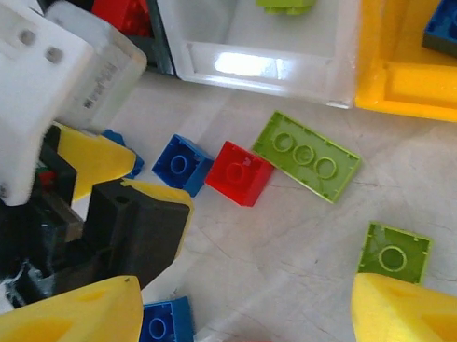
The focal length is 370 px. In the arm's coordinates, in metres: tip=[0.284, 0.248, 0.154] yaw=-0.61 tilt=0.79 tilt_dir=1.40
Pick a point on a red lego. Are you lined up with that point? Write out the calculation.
Red lego: at (240, 173)
Going straight down, the gripper lands at: (336, 265)
Gap right in the image ≈ -0.053 m
Gap up in the image ≈ 0.057 m
Image right, in the arm's axes = (cos(yaw), sin(yaw)) = (cos(-0.61), sin(-0.61)) = (0.820, -0.573)
Image up, in the arm's axes = (-sin(yaw), cos(yaw)) = (0.573, 0.820)
Move = gap right × image right + gap up × image up = -0.053 × (0.820, -0.573) + 0.057 × (0.573, 0.820) = (-0.011, 0.077) m
Goal = tip + move = (0.284, 0.248) + (-0.011, 0.077) = (0.273, 0.325) m
Distance to move = √((-0.011)² + 0.077²) = 0.078 m
Lined up (within 0.02 m)? 0.078 ≥ 0.02, so no
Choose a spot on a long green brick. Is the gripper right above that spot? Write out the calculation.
Long green brick: at (297, 150)
Going straight down, the gripper lands at: (336, 265)
Gap right in the image ≈ -0.018 m
Gap up in the image ≈ 0.071 m
Image right, in the arm's axes = (cos(yaw), sin(yaw)) = (cos(-0.61), sin(-0.61)) = (0.820, -0.573)
Image up, in the arm's axes = (-sin(yaw), cos(yaw)) = (0.573, 0.820)
Move = gap right × image right + gap up × image up = -0.018 × (0.820, -0.573) + 0.071 × (0.573, 0.820) = (0.026, 0.069) m
Goal = tip + move = (0.284, 0.248) + (0.026, 0.069) = (0.310, 0.317) m
Distance to move = √(0.026² + 0.069²) = 0.074 m
Lined up (within 0.02 m)? 0.074 ≥ 0.02, so no
